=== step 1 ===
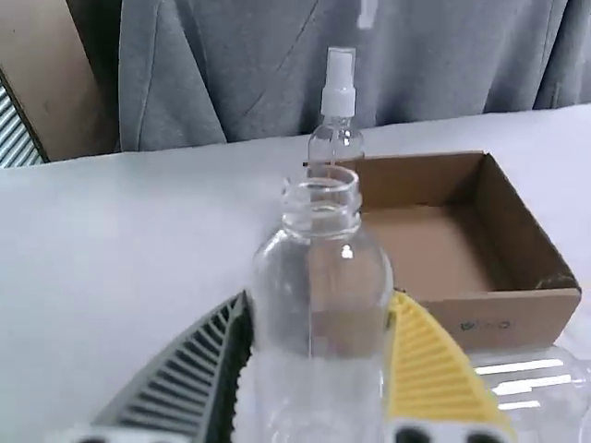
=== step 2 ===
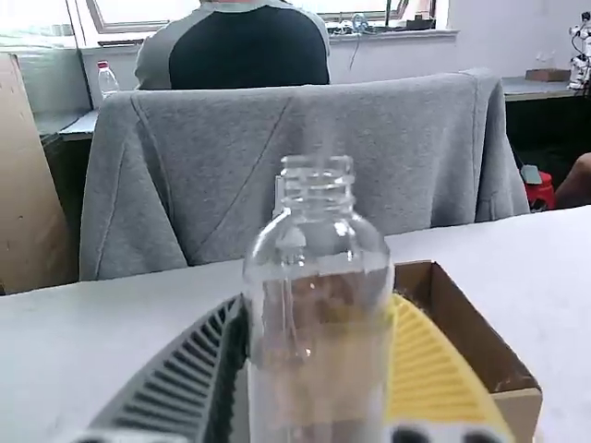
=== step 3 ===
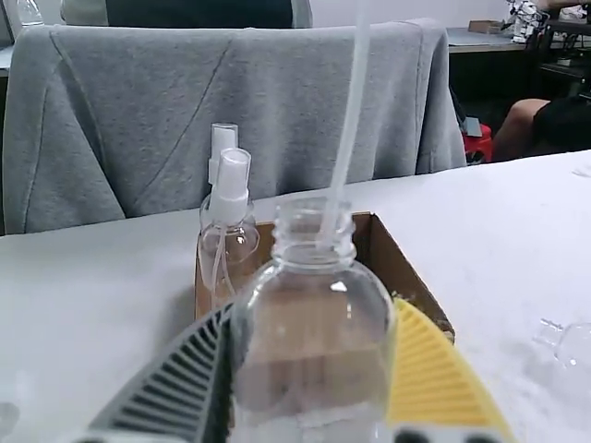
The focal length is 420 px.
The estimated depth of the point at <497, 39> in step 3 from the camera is 181 centimeters.
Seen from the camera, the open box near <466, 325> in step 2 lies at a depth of 32 centimeters.
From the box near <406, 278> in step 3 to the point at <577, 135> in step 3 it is 136 centimeters.
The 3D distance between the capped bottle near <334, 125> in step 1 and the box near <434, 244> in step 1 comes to 16 centimeters.
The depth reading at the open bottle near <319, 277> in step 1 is 12 centimeters.
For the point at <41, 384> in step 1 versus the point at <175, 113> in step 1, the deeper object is the point at <175, 113> in step 1.
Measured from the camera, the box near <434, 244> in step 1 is 40 centimeters away.
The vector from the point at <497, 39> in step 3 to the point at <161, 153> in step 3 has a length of 184 centimeters.
